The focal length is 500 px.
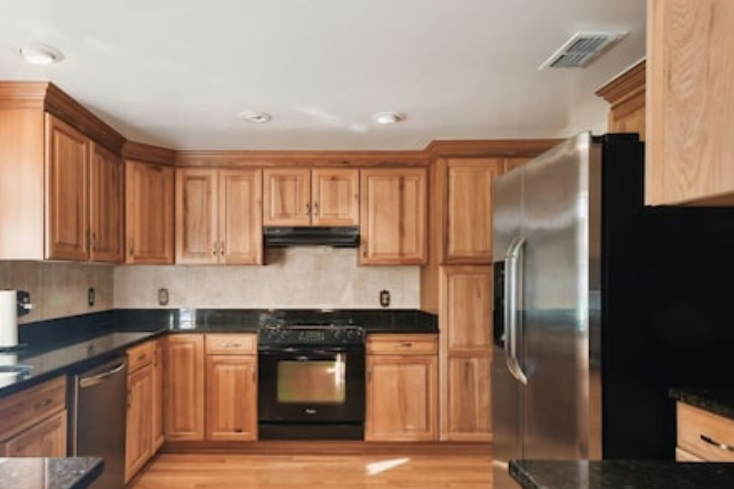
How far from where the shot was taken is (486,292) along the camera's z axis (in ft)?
12.7

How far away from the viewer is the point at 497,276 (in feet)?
9.45

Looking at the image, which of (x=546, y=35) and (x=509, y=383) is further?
(x=509, y=383)

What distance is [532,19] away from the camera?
6.88 ft

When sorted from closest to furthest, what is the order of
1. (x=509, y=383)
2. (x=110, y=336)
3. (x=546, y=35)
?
1. (x=546, y=35)
2. (x=509, y=383)
3. (x=110, y=336)

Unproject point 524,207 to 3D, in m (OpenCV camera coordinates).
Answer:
(0.75, -0.17, 2.54)

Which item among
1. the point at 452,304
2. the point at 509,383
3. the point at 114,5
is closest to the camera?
the point at 114,5

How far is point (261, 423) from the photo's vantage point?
145 inches

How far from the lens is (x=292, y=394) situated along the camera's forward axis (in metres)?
3.73

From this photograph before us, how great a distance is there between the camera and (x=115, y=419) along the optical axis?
2652 millimetres

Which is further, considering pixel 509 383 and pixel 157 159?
pixel 157 159

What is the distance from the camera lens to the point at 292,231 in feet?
13.1

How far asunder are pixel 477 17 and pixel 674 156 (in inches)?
60.5

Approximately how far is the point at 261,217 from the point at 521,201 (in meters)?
2.15

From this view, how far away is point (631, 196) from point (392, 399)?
92.4 inches

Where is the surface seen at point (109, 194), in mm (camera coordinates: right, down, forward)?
(-1793, -346, 3305)

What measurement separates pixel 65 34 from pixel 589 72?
96.2 inches

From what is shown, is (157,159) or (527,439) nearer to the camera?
(527,439)

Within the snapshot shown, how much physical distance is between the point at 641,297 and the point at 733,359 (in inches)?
16.1

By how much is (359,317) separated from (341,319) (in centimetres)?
17

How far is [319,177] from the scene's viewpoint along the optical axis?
4070mm

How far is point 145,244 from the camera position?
3.70 metres

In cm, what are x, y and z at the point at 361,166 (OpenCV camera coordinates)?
(-7, -63, 412)
